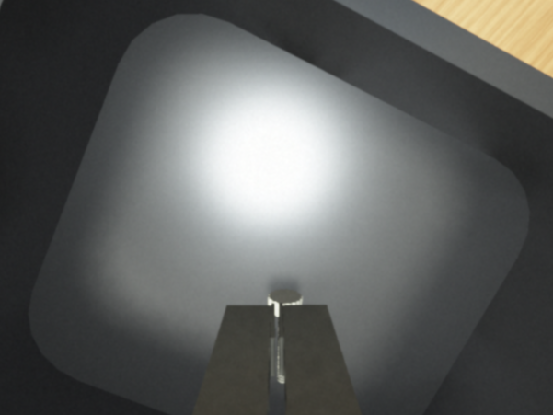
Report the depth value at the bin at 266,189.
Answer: 14.5 centimeters.
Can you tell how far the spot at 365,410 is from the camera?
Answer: 16.6 centimeters.
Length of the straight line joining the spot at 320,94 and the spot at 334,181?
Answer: 3.6 centimeters.
